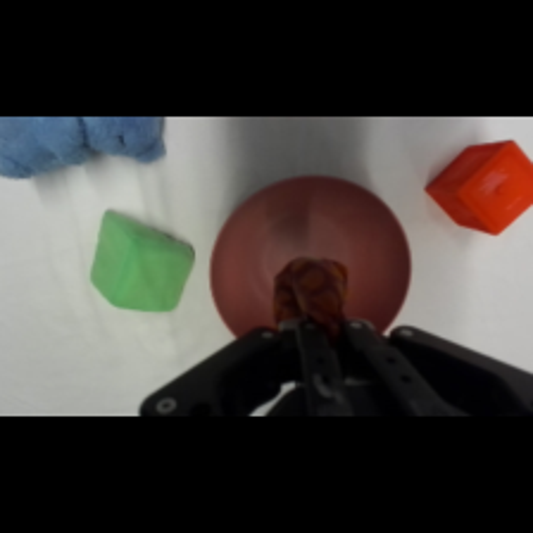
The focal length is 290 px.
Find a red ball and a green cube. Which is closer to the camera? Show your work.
Red ball: pixel (312, 286), depth ≈ 13.1 cm
Green cube: pixel (141, 260), depth ≈ 27.0 cm
Comparison: 13.1 < 27.0
Closer: red ball
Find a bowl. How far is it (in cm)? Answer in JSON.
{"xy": [267, 239], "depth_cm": 29.6}
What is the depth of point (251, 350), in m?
0.103
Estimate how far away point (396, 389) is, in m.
0.078
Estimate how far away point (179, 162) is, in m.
0.287
